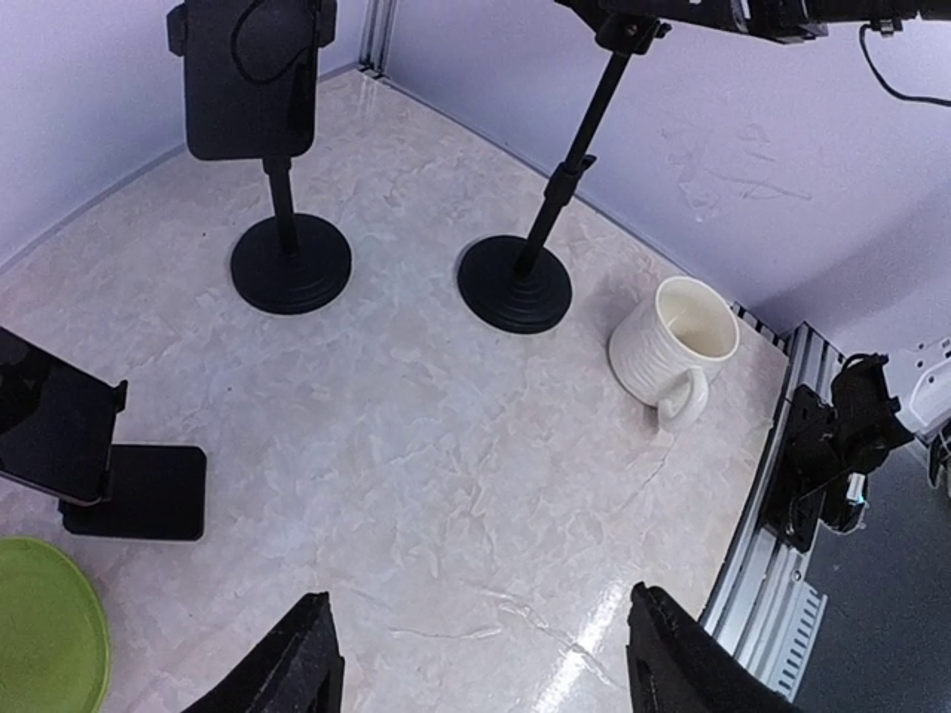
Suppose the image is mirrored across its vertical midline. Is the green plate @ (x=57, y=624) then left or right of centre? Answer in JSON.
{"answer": "right"}
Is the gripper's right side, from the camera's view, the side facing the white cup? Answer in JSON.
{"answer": "yes"}
